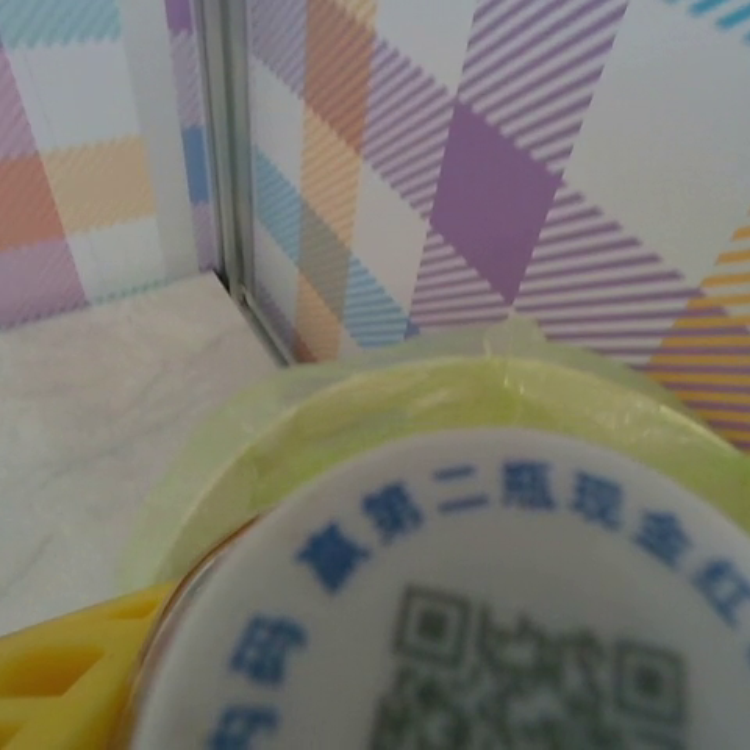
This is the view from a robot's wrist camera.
Is the gripper currently to the right of the bin near column 569, row 383, so that it must move left?
Answer: nope
I need to center on the white-capped bottle near column 538, row 594. Shift left or right?
Answer: right
gripper pushed 20 inches where it points... still short of the bin near column 569, row 383?
Answer: nope
Please tell me the depth of the white-capped bottle near column 538, row 594 as seen from the camera. Round it.
Answer: 2 inches
